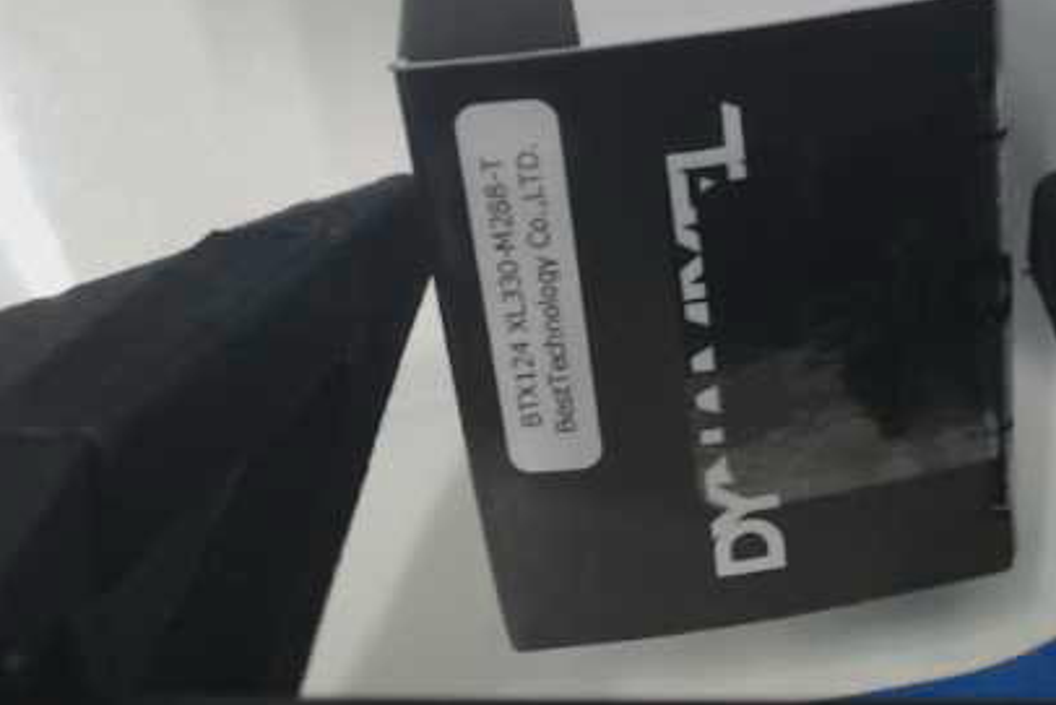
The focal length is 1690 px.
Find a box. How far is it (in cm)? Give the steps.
Location: (713, 248)
Opposite edges: (439, 276), (1000, 195)
Span in the image = √((1000 - 439)² + (276 - 195)²) = 567 px
Actual span ≈ 4.5 cm
Distance from the camera = focal length × actual span / span in the image = 1690 × 4.5 / 567 = 13.4 cm
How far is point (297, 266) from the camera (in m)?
0.121
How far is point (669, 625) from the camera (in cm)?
14.9
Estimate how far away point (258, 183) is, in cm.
18.6
